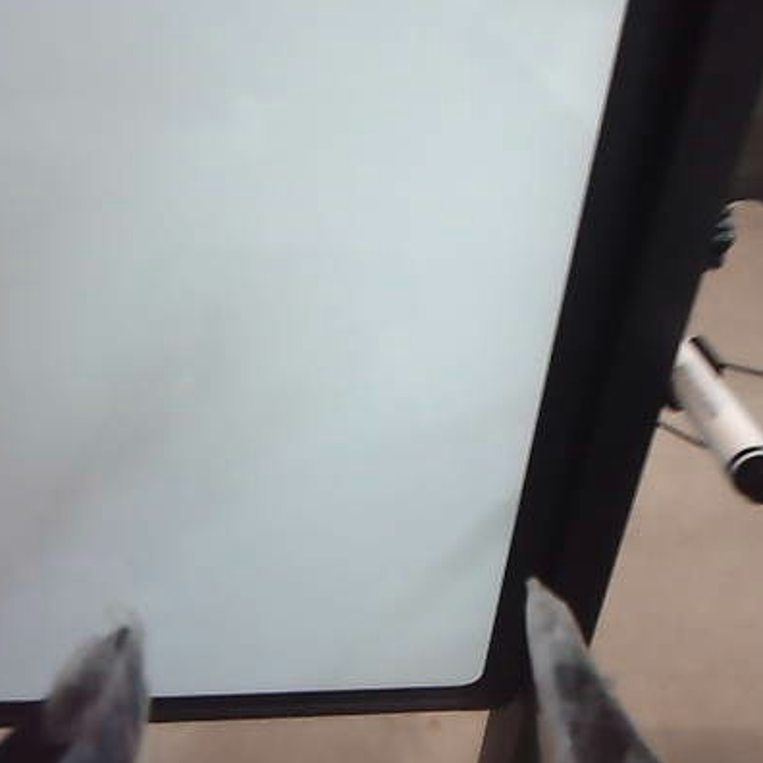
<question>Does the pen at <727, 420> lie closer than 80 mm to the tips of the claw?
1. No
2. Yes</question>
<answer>1</answer>
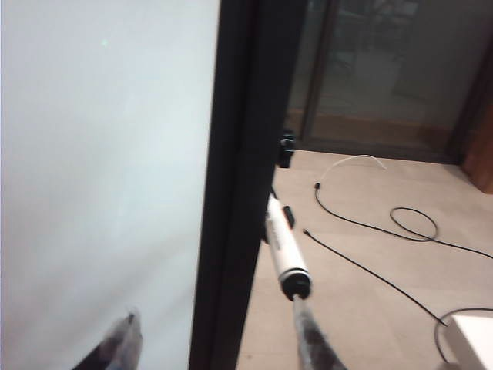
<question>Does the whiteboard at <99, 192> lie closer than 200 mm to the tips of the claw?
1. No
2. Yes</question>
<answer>2</answer>
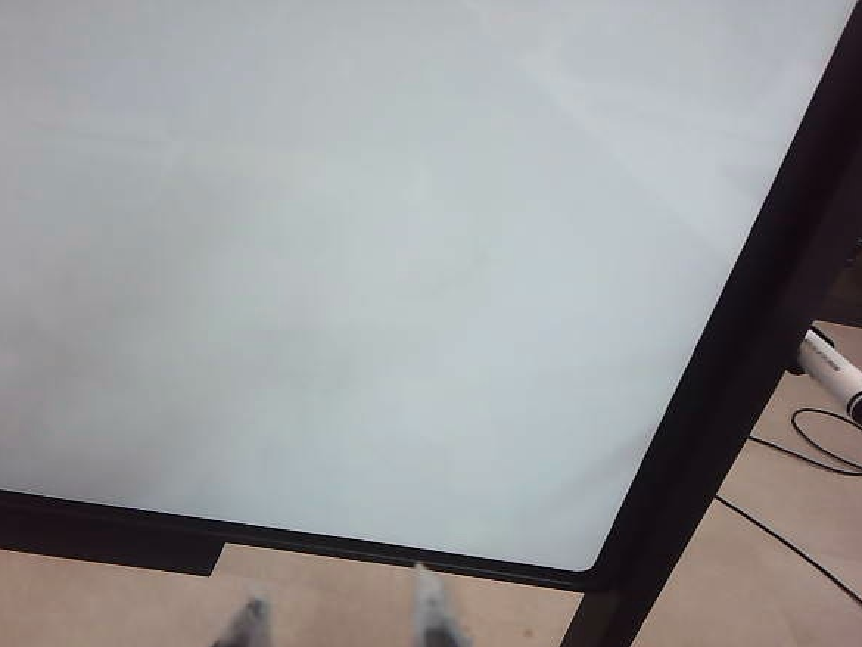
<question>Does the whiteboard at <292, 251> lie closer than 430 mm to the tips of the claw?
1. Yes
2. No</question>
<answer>1</answer>
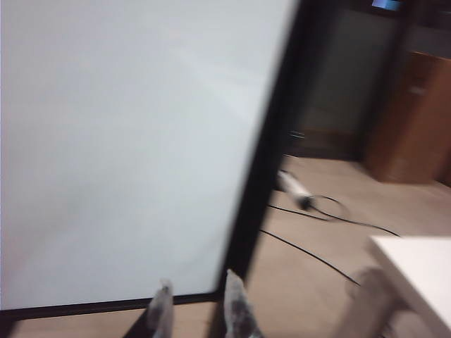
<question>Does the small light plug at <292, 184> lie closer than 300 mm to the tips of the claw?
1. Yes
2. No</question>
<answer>1</answer>
